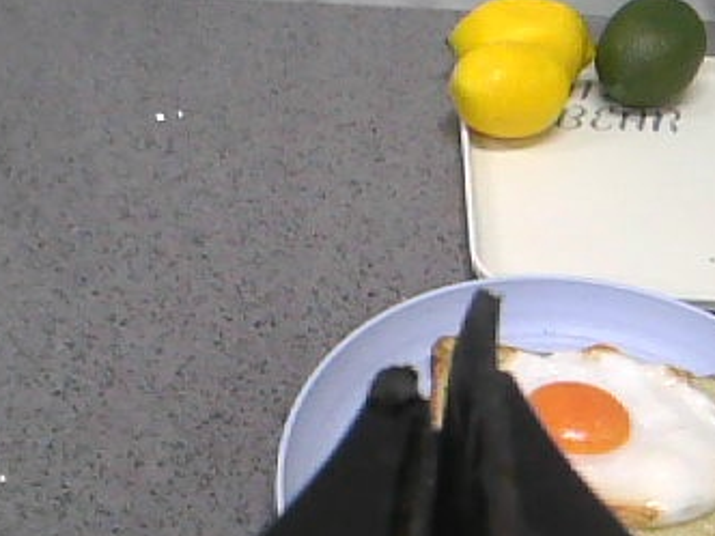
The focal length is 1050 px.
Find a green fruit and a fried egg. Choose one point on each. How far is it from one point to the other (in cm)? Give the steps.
Green fruit: at (653, 46), depth: about 64.6 cm
Fried egg: at (642, 435), depth: about 39.6 cm
Gap in the image plane: about 19.0 cm
Depth gap = 64.6 - 39.6 = 25.0 cm
Total distance = sqrt(gap in the image plane^2 + depth gap^2) = sqrt(19.0^2 + 25.0^2) = 31.4 cm
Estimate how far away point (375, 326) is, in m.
0.442
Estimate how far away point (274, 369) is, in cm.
46.2
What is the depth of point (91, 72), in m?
0.672
